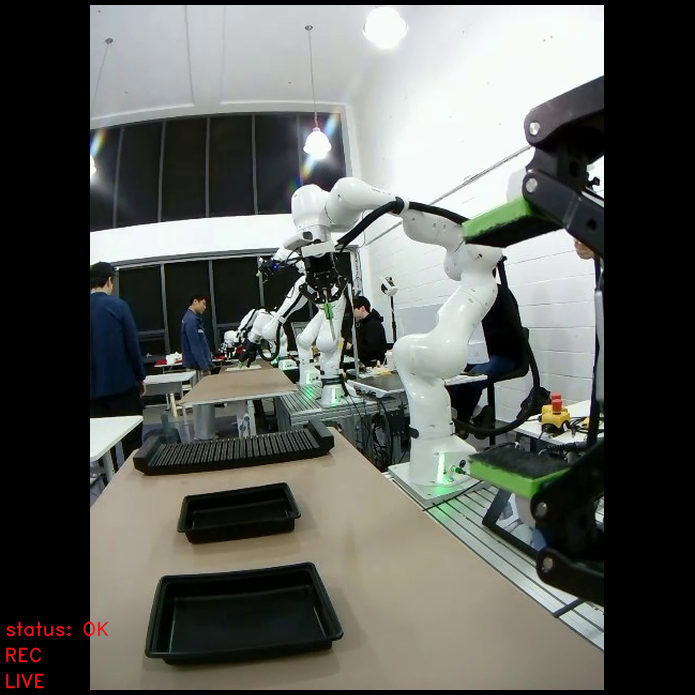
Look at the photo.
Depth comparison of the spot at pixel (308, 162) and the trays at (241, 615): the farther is the spot at pixel (308, 162).
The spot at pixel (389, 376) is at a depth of 2.5 meters.
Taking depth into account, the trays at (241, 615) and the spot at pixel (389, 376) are 2.2 meters apart.
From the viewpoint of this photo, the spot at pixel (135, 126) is 4.7 meters away.
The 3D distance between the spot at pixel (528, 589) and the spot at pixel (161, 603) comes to 0.5 meters.
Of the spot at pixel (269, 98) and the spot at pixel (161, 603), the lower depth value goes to the spot at pixel (161, 603).
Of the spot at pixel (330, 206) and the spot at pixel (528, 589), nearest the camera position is the spot at pixel (528, 589).
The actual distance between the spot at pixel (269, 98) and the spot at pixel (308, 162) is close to 1.3 meters.
